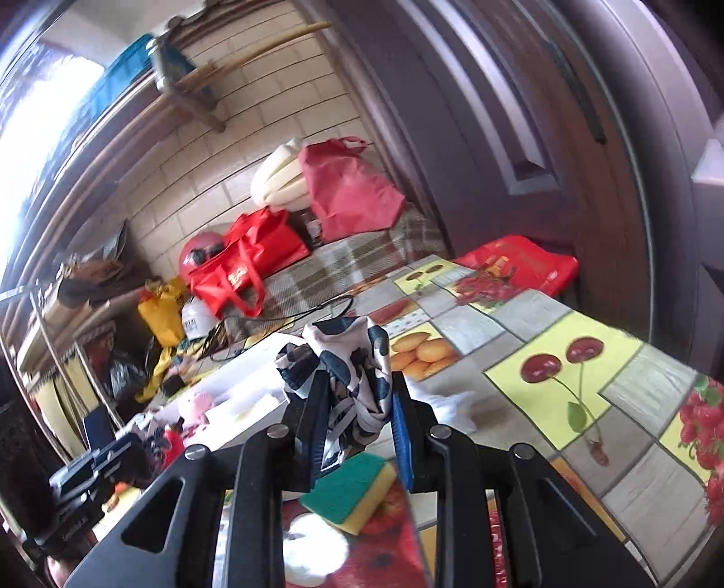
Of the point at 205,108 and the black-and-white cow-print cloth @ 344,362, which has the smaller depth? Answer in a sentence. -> In the depth comparison of the point at 205,108 and the black-and-white cow-print cloth @ 344,362, the closer one is the black-and-white cow-print cloth @ 344,362.
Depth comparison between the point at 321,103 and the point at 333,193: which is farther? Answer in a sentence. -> Of the point at 321,103 and the point at 333,193, the camera is farther from the point at 321,103.
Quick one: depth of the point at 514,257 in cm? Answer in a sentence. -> In camera coordinates, the point at 514,257 has a depth of 64.1 cm.
